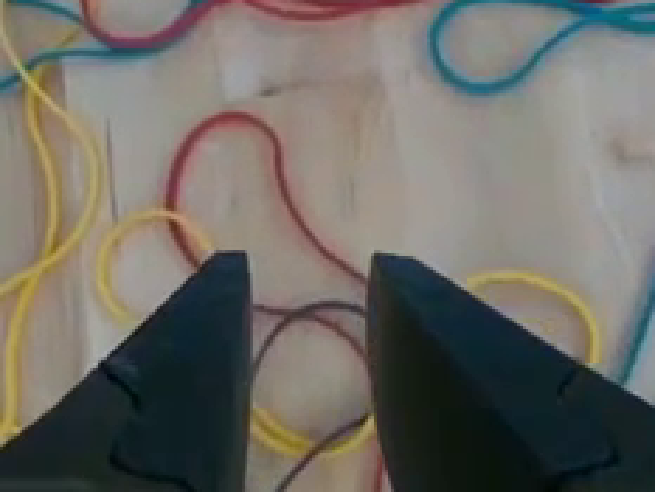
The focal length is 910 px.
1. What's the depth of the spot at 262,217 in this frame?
It's roughly 241 millimetres from the lens.
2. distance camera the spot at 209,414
It's about 69 millimetres away.
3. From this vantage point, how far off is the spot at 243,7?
250 millimetres, roughly.
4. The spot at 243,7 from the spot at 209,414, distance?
They're about 198 millimetres apart.
